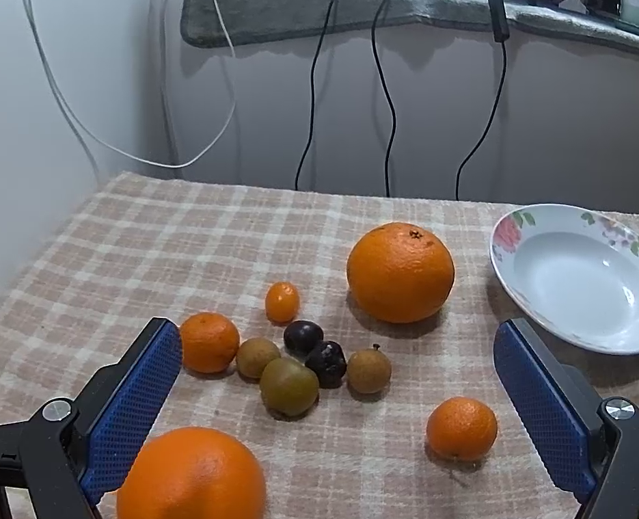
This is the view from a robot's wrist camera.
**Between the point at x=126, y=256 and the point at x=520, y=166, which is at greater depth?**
The point at x=520, y=166.

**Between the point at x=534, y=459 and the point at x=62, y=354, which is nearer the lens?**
The point at x=534, y=459.

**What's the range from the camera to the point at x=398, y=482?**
About 19.8 cm.

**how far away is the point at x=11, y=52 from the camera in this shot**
About 25.2 cm.

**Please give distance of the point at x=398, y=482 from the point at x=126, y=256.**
About 27.7 cm.

